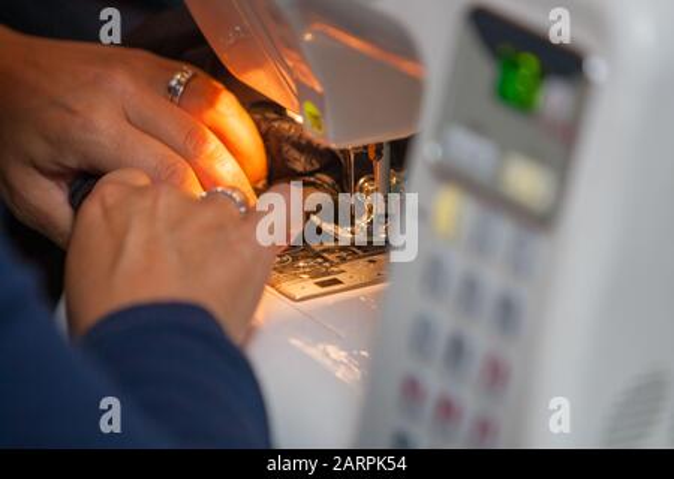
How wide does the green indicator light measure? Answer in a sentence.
The breadth of the green indicator light is about 1.4 centimeters.
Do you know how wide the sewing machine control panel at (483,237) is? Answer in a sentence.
To grasp the sewing machine control panel at (483,237), the gripper must open about 4.3 centimeters.
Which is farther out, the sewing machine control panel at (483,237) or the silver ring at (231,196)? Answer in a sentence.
When the sewing machine control panel at (483,237) and the silver ring at (231,196) are compared by camera distance, the farther is the silver ring.
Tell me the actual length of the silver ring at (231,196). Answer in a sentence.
The longest measurement of the silver ring at (231,196) is around 1.9 centimeters.
